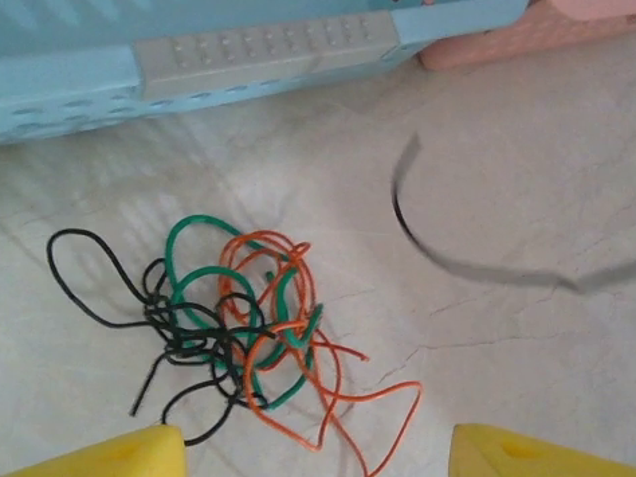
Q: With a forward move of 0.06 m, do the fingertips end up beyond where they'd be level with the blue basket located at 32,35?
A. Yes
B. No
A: B. No
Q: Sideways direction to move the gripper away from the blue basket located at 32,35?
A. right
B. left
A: A. right
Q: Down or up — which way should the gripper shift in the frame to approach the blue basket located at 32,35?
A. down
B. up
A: B. up
